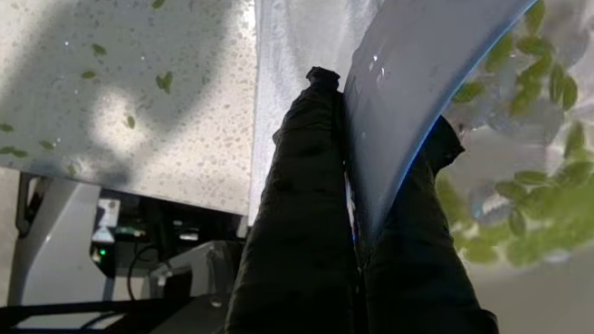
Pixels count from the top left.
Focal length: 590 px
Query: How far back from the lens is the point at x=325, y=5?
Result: 35.9 centimetres.
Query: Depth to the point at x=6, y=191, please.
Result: 127.6 centimetres.
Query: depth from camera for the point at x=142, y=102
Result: 35.9 centimetres.
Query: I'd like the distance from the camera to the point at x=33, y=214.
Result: 115.1 centimetres.
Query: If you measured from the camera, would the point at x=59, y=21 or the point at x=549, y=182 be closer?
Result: The point at x=549, y=182.
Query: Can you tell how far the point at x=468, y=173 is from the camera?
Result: 16.2 centimetres.
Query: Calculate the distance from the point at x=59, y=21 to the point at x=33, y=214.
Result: 93.4 centimetres.
